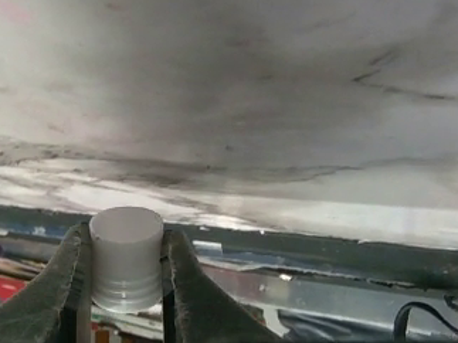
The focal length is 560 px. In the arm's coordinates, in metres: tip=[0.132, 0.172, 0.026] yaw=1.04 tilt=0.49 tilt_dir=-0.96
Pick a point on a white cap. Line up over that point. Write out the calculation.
White cap: at (128, 233)
Going straight down, the gripper lands at: (149, 179)
Offset right in the picture ≈ -0.002 m
Offset up in the picture ≈ 0.013 m, after correcting for the viewing angle (in raw pixels, the point is below the landing spot)
Picture right, in the arm's axes = (cos(yaw), sin(yaw)) = (cos(1.04), sin(1.04)) = (0.506, 0.862)
Picture up, in the arm's axes = (-sin(yaw), cos(yaw)) = (-0.862, 0.506)
Move = offset right · picture right + offset up · picture up = -0.002 · (0.506, 0.862) + 0.013 · (-0.862, 0.506) = (-0.012, 0.005) m
Goal = tip + move = (0.132, 0.172) + (-0.012, 0.005) = (0.120, 0.177) m
Length of the move = √((-0.012)² + 0.005²) = 0.013 m
Already lined up (within 0.02 m)? 0.013 < 0.02, so yes
